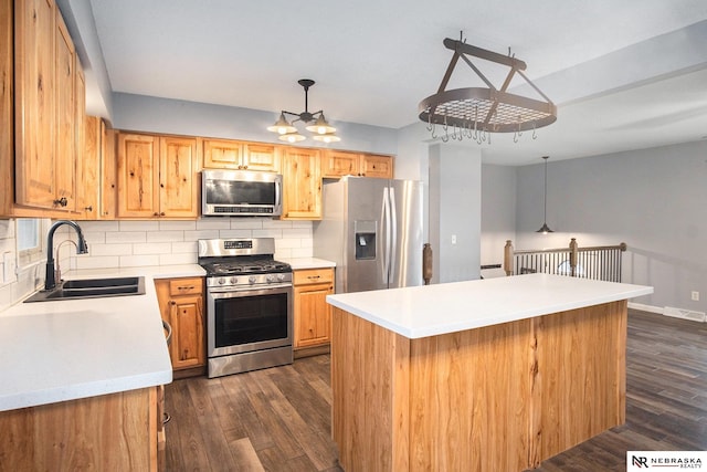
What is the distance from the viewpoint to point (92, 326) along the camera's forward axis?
5.34ft

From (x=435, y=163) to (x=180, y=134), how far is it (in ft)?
9.56

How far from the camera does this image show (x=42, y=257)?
258 cm

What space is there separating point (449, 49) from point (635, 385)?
3.00m

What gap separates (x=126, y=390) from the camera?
1.11m

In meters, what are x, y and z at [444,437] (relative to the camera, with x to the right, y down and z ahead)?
(0.41, 0.91, 1.83)

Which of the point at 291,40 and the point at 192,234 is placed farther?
the point at 192,234

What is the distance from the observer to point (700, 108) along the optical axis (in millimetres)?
3826

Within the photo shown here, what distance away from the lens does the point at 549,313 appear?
1995 mm

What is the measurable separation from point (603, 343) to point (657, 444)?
0.63 metres

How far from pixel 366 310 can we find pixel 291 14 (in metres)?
1.60

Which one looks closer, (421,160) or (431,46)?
(431,46)

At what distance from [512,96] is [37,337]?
2149mm

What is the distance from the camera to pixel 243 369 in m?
3.57

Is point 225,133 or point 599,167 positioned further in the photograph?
point 599,167

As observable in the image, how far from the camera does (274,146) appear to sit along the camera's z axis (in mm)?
4047

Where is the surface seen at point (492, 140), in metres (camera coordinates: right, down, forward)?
(1.78, -1.22, 5.20)

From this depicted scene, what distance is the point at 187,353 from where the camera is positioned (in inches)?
135

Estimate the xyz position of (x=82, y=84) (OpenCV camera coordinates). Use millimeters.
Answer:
(-1447, -808, 2156)

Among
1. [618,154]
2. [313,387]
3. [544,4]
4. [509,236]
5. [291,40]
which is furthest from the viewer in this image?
[509,236]

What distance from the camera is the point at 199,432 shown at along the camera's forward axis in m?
2.56

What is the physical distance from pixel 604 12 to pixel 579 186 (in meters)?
5.28

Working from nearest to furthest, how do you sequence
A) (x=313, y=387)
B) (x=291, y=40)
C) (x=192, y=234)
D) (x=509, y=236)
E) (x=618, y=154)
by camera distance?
(x=291, y=40)
(x=313, y=387)
(x=192, y=234)
(x=618, y=154)
(x=509, y=236)
